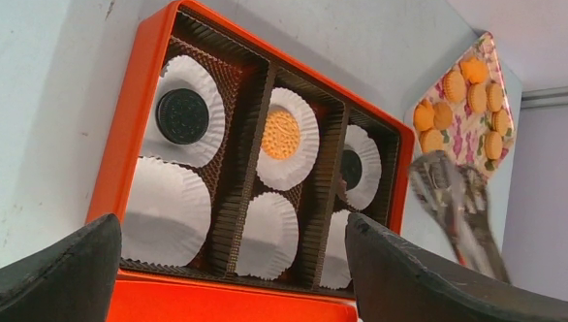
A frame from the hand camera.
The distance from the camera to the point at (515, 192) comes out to 87.8 cm.
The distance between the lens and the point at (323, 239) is 40.7 cm.
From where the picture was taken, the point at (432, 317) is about 8.6 cm away.
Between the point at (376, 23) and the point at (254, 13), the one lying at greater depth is the point at (376, 23).
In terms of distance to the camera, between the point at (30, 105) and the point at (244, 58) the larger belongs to the point at (244, 58).
